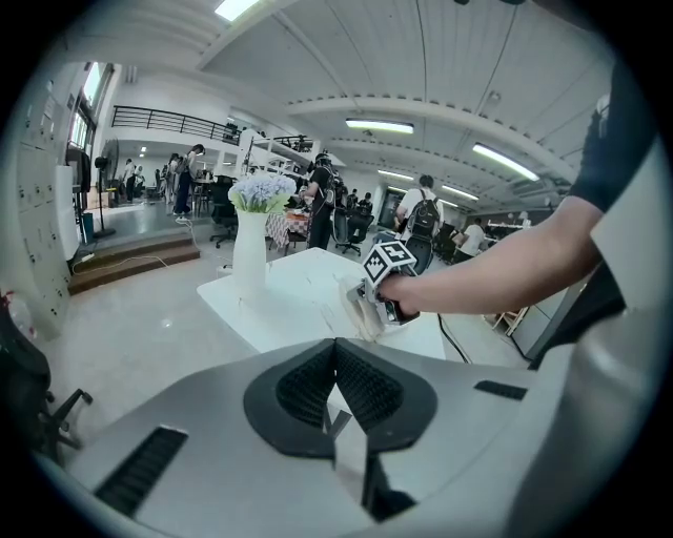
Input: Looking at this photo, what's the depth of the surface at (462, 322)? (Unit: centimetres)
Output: 191.3 centimetres.
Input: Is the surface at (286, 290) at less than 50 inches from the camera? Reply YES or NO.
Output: YES.
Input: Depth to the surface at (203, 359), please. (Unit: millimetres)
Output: 784 millimetres.
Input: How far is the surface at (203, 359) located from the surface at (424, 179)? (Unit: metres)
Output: 2.690 metres.
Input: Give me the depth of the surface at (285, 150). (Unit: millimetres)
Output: 2614 millimetres.
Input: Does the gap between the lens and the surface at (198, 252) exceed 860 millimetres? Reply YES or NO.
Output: YES.
